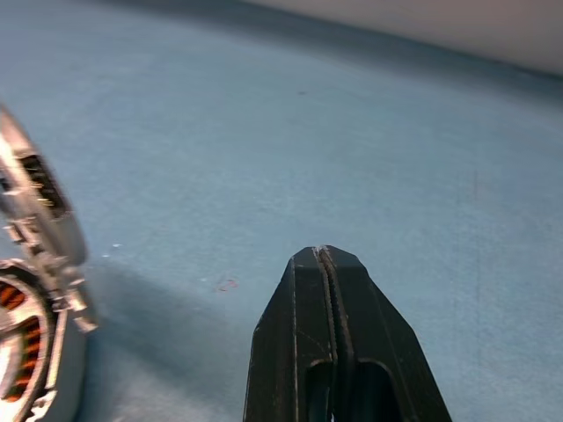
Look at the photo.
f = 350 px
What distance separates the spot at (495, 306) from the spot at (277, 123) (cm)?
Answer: 20.4 cm
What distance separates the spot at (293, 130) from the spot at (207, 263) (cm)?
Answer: 14.2 cm
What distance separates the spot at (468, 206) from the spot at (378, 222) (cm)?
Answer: 7.3 cm
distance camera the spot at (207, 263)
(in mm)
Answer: 199 mm
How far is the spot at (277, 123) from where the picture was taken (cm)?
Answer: 29.2 cm
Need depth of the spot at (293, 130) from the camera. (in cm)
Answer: 28.8 cm
